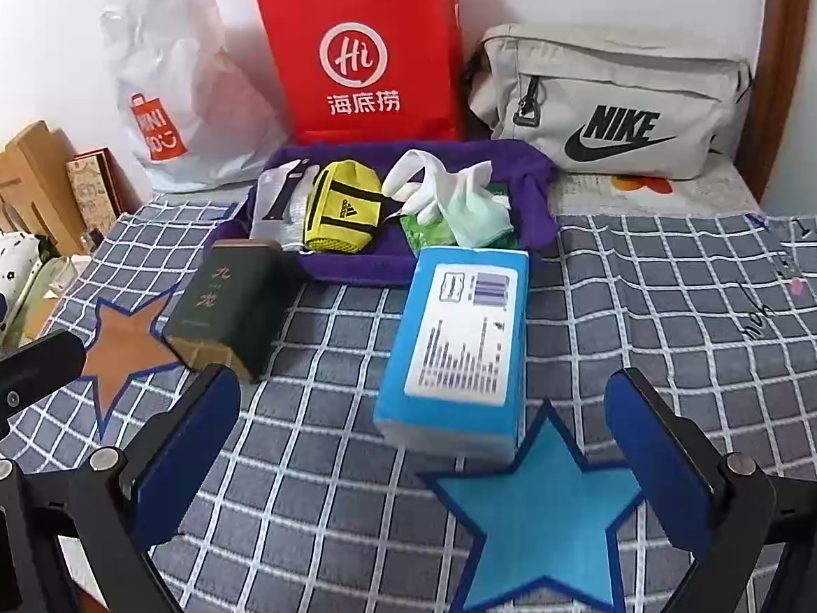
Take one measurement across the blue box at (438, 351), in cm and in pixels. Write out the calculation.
True size ≈ 8.9 cm
Edge pixels: (392, 348), (524, 358)
Size in pixels = √((524 − 392)² + (358 − 348)²) = 132 px
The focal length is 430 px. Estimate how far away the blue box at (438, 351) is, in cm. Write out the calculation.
Depth = focal length × true size / size in pixels = 430 × 8.9 / 132 = 29.0 cm
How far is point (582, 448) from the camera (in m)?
0.266
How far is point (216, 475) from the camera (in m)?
0.272
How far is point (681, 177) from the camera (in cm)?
48.4
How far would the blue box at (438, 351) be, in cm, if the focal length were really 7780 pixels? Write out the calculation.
Depth = focal length × true size / size in pixels = 7780 × 8.9 / 132 = 524.6 cm
